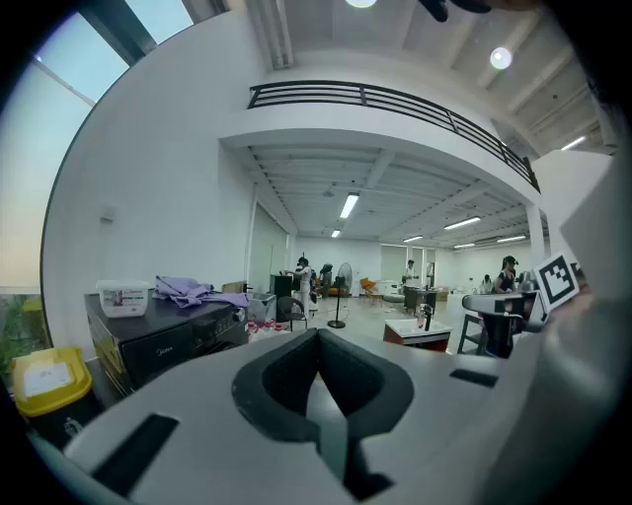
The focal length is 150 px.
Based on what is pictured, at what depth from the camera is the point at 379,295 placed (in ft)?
15.321

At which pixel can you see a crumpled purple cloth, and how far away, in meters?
[189, 289], 0.519 meters

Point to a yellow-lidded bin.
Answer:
(44, 380)

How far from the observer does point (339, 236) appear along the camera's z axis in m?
4.991

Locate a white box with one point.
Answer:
[123, 297]

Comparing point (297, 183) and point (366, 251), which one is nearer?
point (297, 183)

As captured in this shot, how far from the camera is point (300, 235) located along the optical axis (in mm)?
5169

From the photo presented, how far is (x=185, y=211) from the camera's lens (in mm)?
1085

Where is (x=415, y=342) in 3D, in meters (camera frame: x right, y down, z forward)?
(0.898, 0.773, 1.064)

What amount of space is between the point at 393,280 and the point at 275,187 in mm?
4448

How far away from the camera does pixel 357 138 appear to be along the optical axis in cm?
133.4

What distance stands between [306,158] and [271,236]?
2.303m

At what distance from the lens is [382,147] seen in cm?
138.4

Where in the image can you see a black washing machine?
[169, 340]

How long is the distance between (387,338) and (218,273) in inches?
82.60

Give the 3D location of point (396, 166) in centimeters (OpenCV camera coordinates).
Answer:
(130.4, -142.1, 197.3)

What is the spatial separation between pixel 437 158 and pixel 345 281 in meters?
2.831

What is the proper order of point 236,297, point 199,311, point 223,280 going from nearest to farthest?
point 199,311
point 236,297
point 223,280

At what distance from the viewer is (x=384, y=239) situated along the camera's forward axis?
4762 millimetres

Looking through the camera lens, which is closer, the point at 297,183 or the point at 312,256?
the point at 297,183

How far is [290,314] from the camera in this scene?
2.667m
